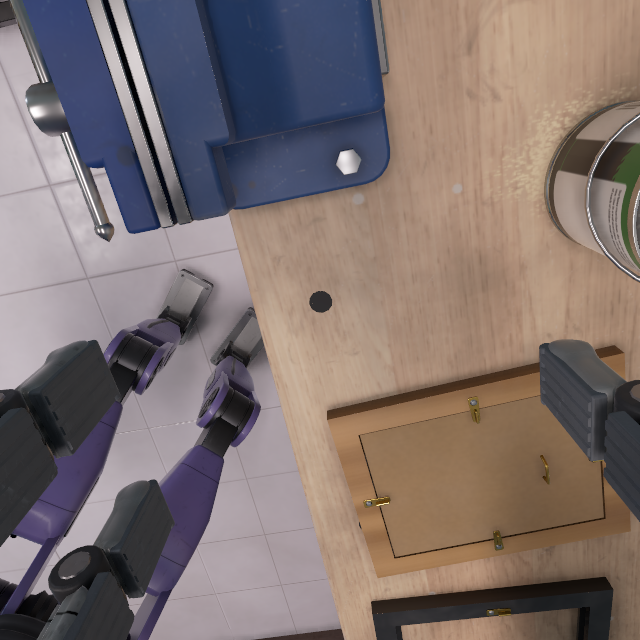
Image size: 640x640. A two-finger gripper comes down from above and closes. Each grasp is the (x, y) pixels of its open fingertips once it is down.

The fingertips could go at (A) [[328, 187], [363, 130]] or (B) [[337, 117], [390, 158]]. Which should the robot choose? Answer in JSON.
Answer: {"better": "A", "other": "misses"}

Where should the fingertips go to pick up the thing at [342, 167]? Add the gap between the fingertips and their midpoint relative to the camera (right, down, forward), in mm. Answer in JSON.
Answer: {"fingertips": [[324, 176], [372, 145]], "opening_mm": 38, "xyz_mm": [19, -109, 327]}

